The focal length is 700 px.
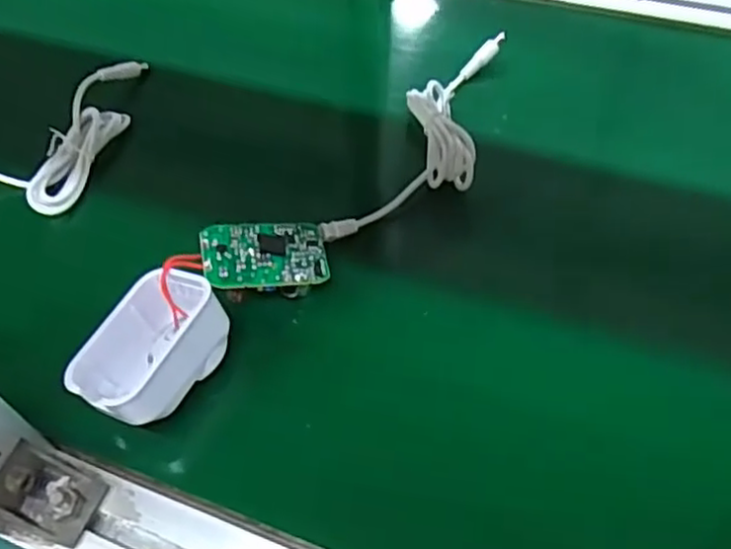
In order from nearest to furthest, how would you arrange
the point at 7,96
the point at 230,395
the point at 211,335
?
the point at 211,335, the point at 230,395, the point at 7,96

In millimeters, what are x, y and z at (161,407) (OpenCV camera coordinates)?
(-88, 57, 302)

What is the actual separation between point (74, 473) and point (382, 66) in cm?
40.9

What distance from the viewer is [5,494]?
279 mm

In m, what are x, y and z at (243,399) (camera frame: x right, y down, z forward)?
(-0.063, 0.064, 0.359)

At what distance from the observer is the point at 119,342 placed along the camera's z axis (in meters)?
0.327

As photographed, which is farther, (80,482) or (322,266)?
(322,266)

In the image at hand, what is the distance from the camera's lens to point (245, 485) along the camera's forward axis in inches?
14.07

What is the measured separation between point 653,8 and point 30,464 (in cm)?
48.7

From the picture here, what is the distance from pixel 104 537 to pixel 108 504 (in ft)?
0.044

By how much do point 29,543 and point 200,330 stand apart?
0.110 m

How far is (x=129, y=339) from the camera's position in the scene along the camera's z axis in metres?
0.333

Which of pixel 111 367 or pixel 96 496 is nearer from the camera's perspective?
pixel 96 496

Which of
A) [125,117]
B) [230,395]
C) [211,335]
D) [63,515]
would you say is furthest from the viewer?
[125,117]

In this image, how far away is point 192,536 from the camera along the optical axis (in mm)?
294

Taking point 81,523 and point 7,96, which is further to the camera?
point 7,96

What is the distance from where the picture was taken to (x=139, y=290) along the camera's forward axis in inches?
13.06

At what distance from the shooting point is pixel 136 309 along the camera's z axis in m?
0.333

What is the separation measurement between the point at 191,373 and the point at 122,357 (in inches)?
1.64

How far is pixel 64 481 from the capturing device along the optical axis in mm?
298

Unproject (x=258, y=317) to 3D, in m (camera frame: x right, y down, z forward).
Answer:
(-0.055, 0.022, 0.357)

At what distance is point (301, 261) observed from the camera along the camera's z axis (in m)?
0.349

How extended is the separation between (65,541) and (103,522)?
16 millimetres
